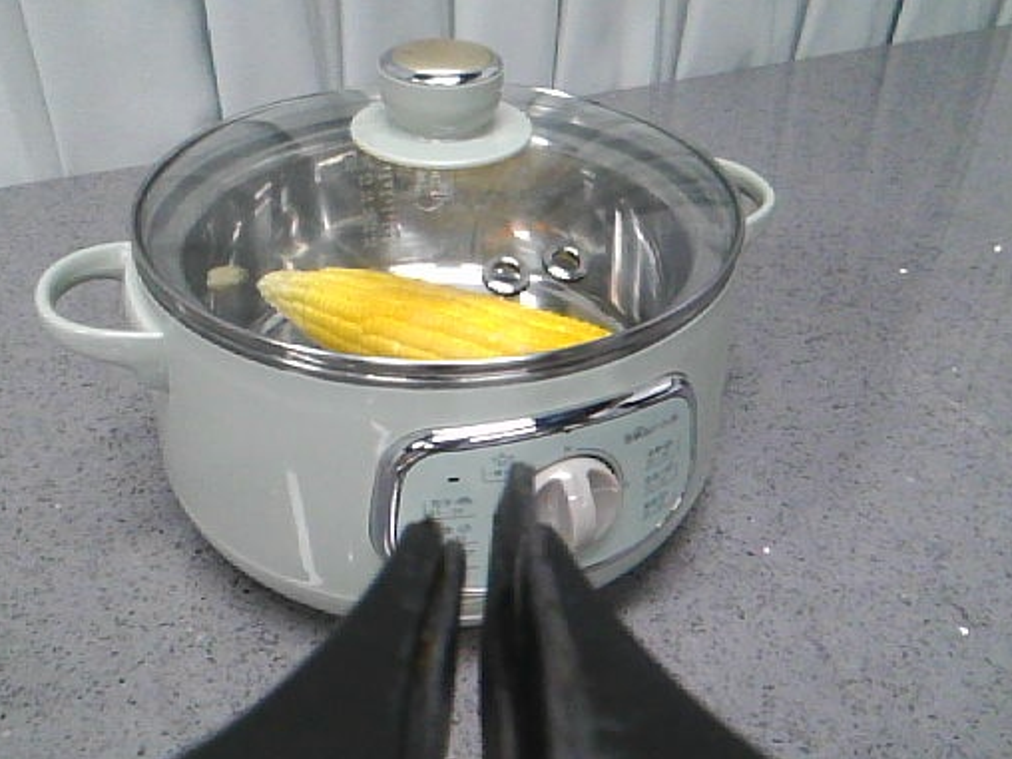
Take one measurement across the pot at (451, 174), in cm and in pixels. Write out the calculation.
True size: about 24.3 cm
Edge pixels: (136, 207), (708, 469)
Size in pixels = sqrt((708 - 136)^2 + (469 - 207)^2) = 629 px
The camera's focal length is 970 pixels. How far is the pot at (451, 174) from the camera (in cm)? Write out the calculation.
Depth = focal length * true size / size in pixels = 970 * 24.3 / 629 = 37.5 cm
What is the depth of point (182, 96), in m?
0.71
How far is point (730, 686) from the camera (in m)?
0.37
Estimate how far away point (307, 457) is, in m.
0.32
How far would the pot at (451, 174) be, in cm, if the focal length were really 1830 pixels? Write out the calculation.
Depth = focal length * true size / size in pixels = 1830 * 24.3 / 629 = 70.7 cm
